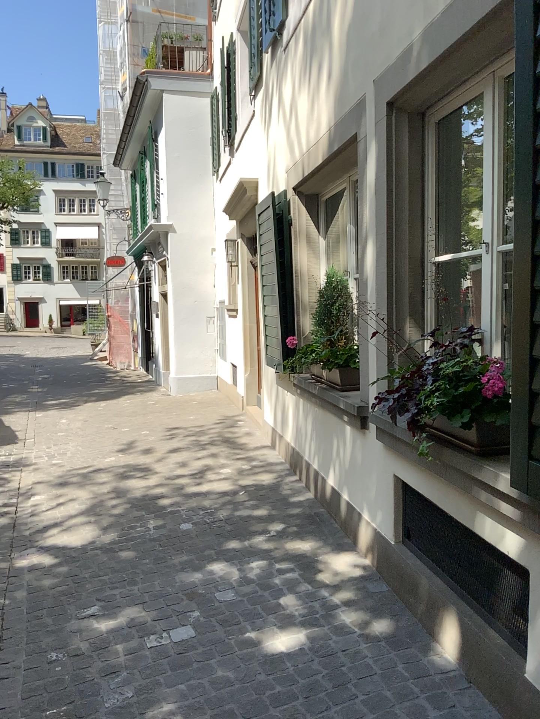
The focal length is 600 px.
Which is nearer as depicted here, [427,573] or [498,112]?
[498,112]

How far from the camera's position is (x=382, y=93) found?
2.89 meters

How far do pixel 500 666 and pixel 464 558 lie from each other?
419 millimetres

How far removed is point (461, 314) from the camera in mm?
2930

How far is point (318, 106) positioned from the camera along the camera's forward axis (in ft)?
12.9

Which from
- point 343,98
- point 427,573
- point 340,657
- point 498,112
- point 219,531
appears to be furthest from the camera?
point 219,531

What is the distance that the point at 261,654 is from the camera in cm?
255

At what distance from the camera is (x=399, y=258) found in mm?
2979

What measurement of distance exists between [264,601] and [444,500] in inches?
43.8

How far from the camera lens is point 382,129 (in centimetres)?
296

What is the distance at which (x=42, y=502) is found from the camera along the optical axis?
189 inches

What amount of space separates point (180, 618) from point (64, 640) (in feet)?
1.75

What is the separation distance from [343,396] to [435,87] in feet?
5.84

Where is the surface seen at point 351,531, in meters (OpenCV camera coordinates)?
(0.49, 1.06, 3.68)

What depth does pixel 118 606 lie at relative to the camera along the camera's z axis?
3.05 meters

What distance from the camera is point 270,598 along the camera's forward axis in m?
3.02

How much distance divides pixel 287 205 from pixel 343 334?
1.49 metres

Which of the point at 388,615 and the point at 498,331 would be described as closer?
the point at 498,331

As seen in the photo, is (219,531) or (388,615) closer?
(388,615)

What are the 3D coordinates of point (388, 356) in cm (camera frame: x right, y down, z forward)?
(57, 0, 294)

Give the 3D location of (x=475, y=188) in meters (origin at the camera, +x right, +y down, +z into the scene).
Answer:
(0.91, -0.75, 2.66)

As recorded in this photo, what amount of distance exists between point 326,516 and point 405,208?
2.14 metres

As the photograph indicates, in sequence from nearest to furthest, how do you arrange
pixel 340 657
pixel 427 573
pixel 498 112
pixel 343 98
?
pixel 498 112, pixel 340 657, pixel 427 573, pixel 343 98
